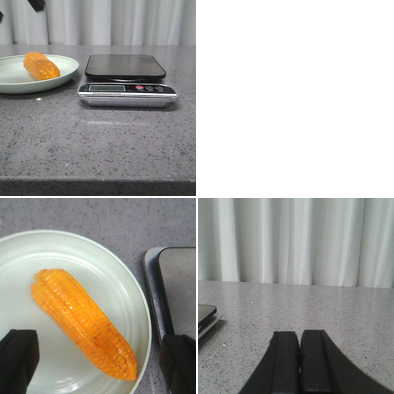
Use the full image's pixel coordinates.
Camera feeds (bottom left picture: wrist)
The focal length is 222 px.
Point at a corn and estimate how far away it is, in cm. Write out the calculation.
Pixel: (83, 322)
Edges: (38, 272), (136, 377)
Apparent span = √((136 − 38)² + (377 − 272)²) = 144 px
True span ≈ 13.7 cm
Depth = focal length × true span ÷ apparent span = 222 × 13.7 ÷ 144 = 21.1 cm
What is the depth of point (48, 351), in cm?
22.5
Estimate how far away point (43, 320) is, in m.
0.233
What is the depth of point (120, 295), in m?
0.261
